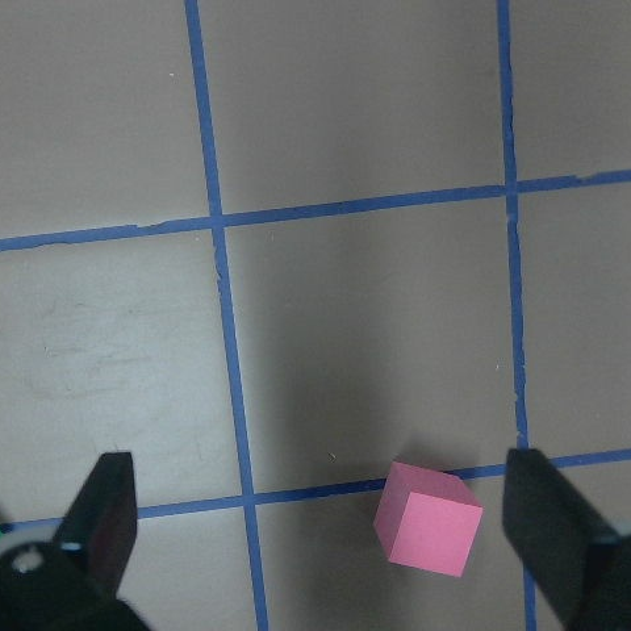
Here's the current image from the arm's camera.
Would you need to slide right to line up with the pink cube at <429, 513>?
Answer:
Yes.
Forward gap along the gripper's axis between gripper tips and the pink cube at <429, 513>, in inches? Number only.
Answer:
11.3
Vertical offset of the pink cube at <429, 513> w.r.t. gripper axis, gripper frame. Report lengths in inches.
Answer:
down: 7.0
